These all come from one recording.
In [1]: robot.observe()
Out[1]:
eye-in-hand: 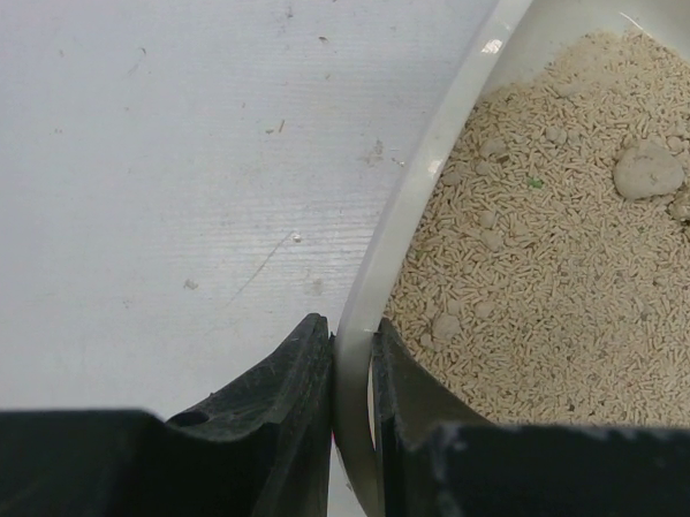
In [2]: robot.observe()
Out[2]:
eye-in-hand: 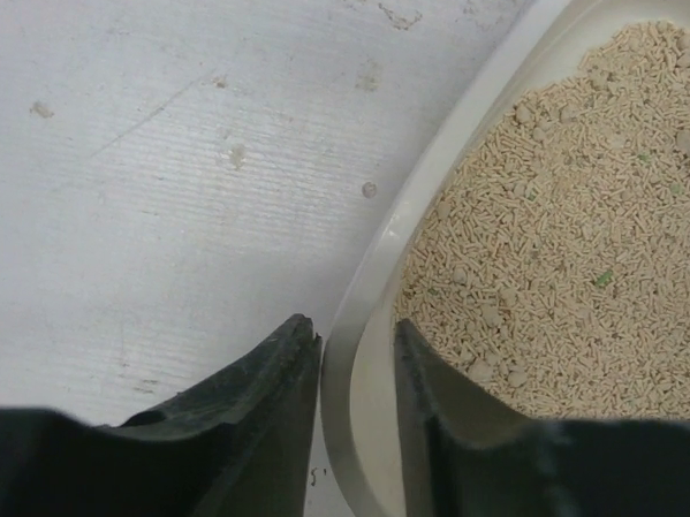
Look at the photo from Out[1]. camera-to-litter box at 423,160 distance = 133 millimetres
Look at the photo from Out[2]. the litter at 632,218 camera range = 229 millimetres
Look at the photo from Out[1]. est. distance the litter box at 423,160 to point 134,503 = 114 millimetres
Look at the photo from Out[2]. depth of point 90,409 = 211 millimetres
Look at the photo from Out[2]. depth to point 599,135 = 227 millimetres
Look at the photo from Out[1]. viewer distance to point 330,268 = 306 millimetres
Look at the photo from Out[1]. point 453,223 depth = 220 millimetres
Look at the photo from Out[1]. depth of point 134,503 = 34 millimetres
